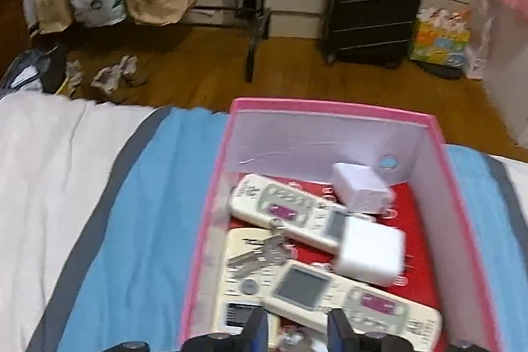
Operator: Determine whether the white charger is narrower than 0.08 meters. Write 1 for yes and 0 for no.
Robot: 1
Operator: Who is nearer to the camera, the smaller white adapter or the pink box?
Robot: The pink box is nearer the lens.
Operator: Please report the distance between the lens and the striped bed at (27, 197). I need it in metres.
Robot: 0.403 meters or so.
